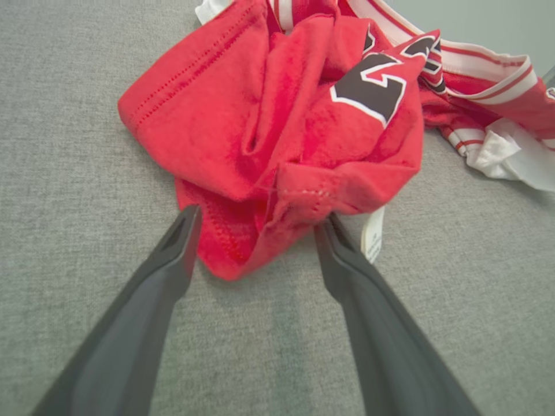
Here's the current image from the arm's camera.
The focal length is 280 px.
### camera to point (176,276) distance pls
0.078 meters

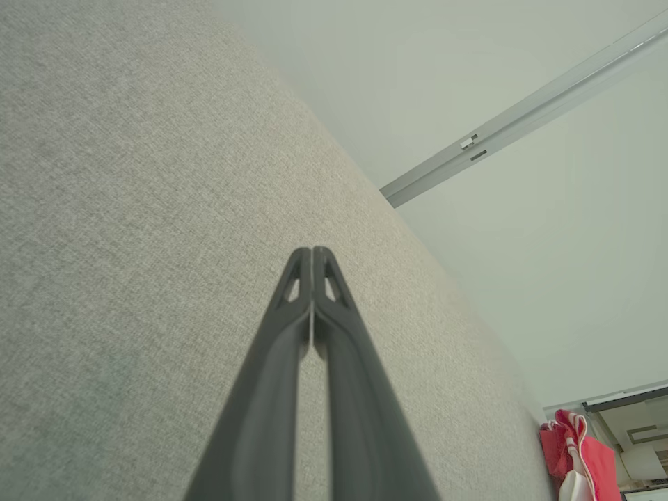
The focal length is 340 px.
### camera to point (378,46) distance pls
0.607 meters

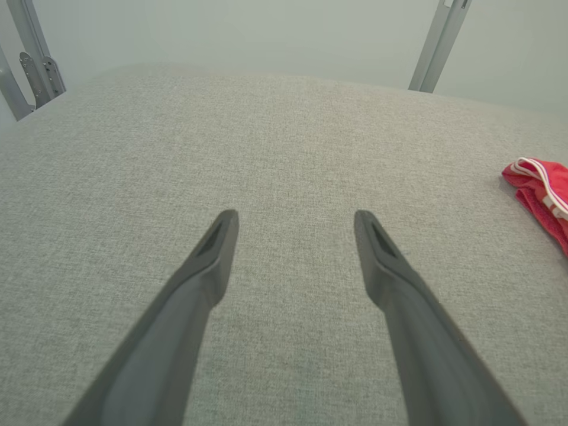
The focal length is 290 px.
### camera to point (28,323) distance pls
0.145 meters

